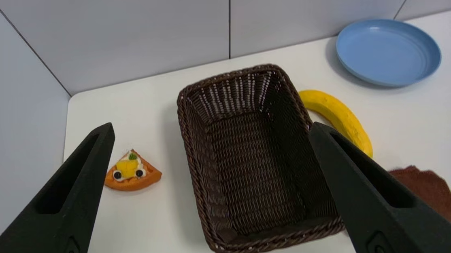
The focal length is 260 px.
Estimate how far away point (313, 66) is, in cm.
60.3
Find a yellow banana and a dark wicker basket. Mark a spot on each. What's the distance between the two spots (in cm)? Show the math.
Yellow banana: at (320, 102), depth ≈ 50.7 cm
Dark wicker basket: at (266, 208), depth ≈ 44.0 cm
Offset across the image ≈ 22.7 cm
Depth offset = 50.7 − 44.0 = 6.7 cm
Distance = √(offset across the image² + depth offset²) = √(22.7² + 6.7²) = 23.7 cm
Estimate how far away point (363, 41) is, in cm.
61.6
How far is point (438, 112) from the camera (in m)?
0.50
